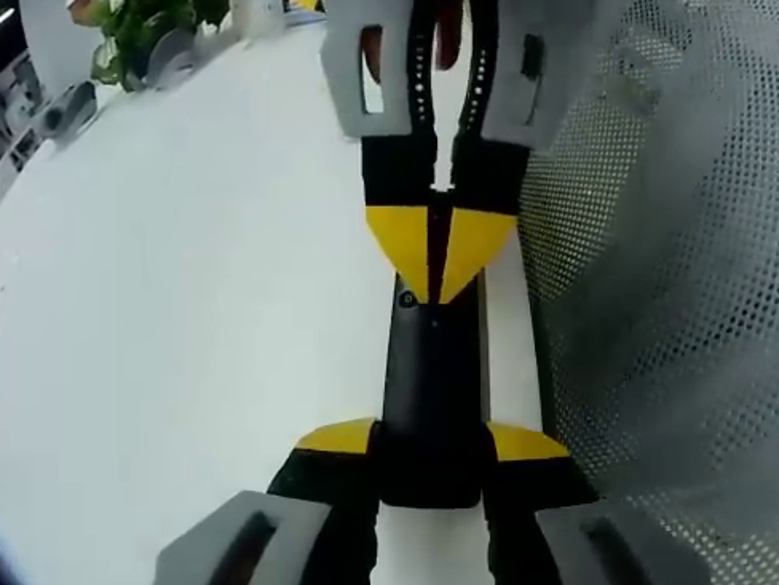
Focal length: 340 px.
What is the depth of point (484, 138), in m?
0.100
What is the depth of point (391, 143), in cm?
10.2
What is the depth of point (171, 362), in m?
0.131
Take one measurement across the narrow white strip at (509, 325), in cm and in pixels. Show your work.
Real span ≈ 2.0 cm
Endpoints: (488, 327), (530, 325)
Span in pixels = √((530 - 488)² + (327 - 325)²) = 42 px
